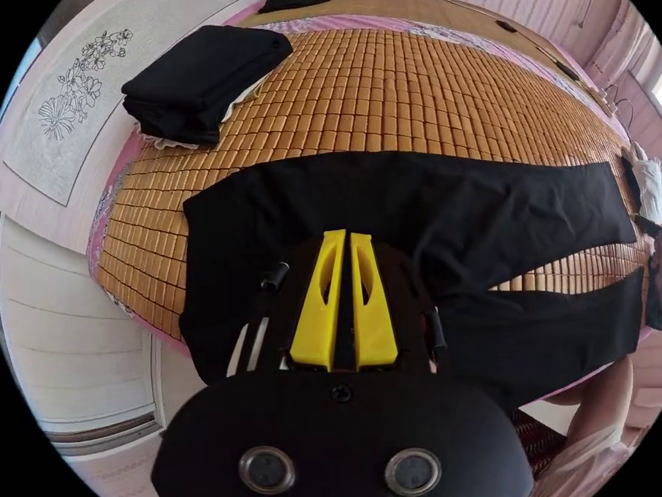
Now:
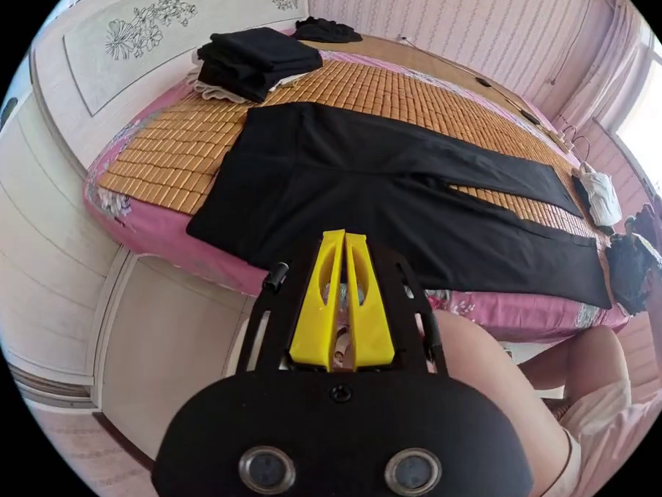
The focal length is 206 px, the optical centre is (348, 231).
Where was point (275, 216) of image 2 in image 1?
hidden
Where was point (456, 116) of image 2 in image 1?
[490, 94]
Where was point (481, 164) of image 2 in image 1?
[531, 189]
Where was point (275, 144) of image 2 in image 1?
[236, 234]
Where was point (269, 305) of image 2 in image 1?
on the gripper
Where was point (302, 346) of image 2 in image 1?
on the gripper
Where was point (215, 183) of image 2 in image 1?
[188, 304]
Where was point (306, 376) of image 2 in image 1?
on the gripper
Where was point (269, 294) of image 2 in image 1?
on the gripper
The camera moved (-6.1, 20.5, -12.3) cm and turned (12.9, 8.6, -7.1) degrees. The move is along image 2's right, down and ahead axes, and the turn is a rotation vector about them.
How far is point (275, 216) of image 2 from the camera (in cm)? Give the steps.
Same point in image 1: hidden, so can't triangulate
Depth by eye ≈ 28.7 cm
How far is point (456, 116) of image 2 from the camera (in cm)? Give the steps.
Same point in image 1: (490, 94)
Lens distortion: too large to triangulate
Depth by eye ≈ 60.2 cm
